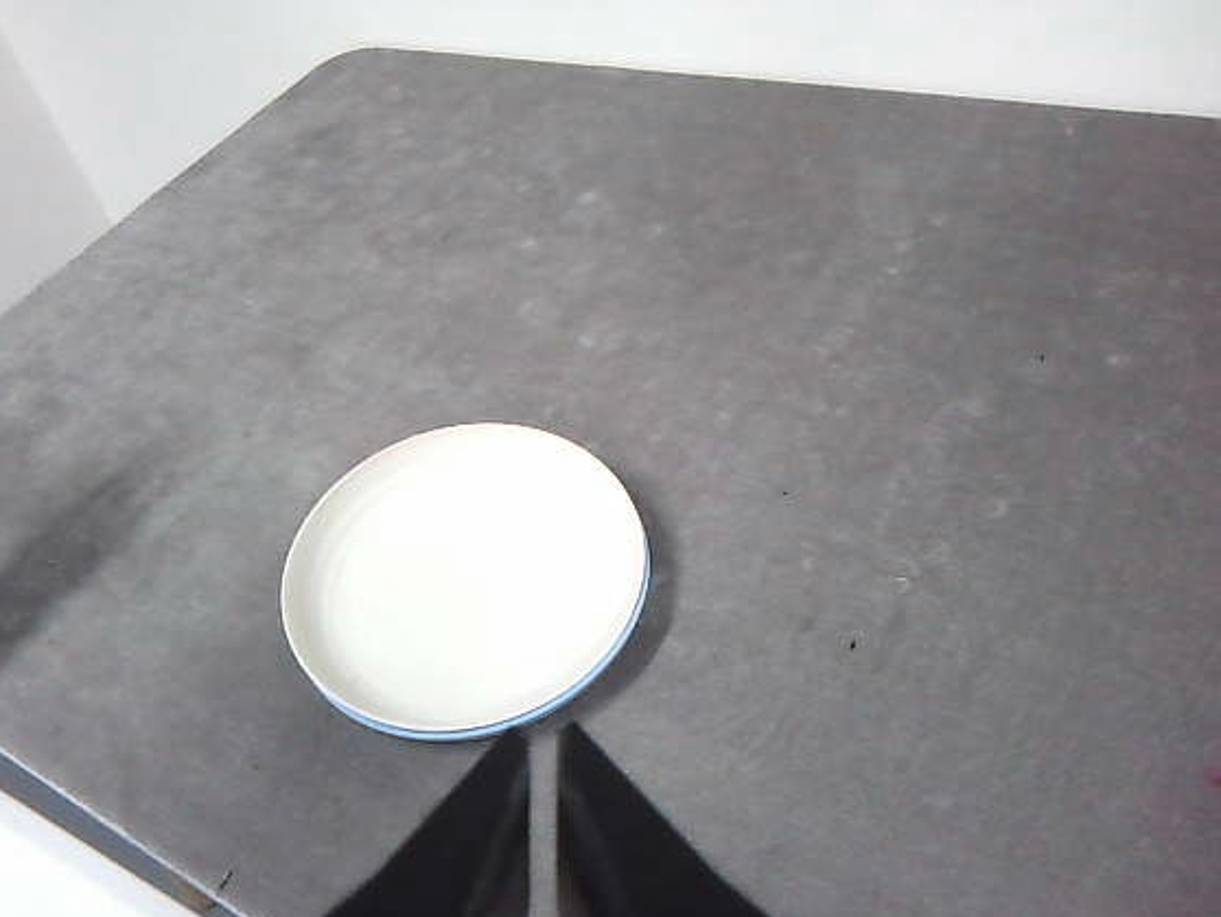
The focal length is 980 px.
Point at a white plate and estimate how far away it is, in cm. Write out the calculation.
Location: (464, 578)
Edge pixels: (289, 643), (637, 519)
Span in the image = sqrt((637 - 289)^2 + (643 - 519)^2) = 369 px
Actual span ≈ 20.1 cm
Depth = focal length * actual span / span in the image = 980 * 20.1 / 369 = 53.4 cm
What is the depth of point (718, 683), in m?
0.492
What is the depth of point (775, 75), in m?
0.857
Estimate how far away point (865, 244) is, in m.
0.689
